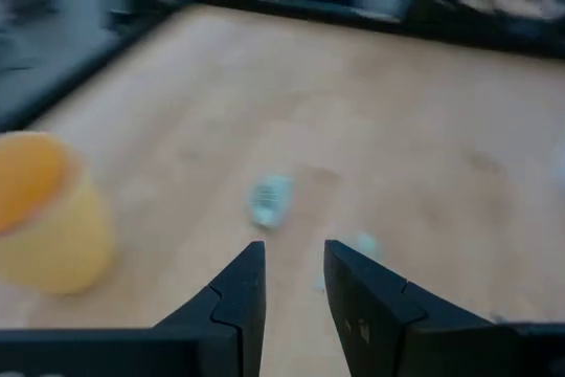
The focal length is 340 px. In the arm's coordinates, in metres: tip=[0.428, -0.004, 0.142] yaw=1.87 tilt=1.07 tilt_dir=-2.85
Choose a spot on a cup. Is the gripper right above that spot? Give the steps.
Cup: at (40, 219)
Going straight down, the gripper lands at: (276, 369)
Offset right in the image ≈ -0.130 m
Offset up in the image ≈ 0.051 m
Image right, in the arm's axes = (cos(yaw), sin(yaw)) = (cos(1.87), sin(1.87)) = (-0.295, 0.956)
Image up, in the arm's axes = (-sin(yaw), cos(yaw)) = (-0.956, -0.295)
Move = offset right × image right + offset up × image up = -0.130 × (-0.295, 0.956) + 0.051 × (-0.956, -0.295) = (-0.010, -0.139) m
Target = tip + move = (0.428, -0.004) + (-0.010, -0.139) = (0.418, -0.143) m
Length of the move = √((-0.010)² + (-0.139)²) = 0.139 m
Lined up (within 0.02 m)? 0.139 ≥ 0.02, so no
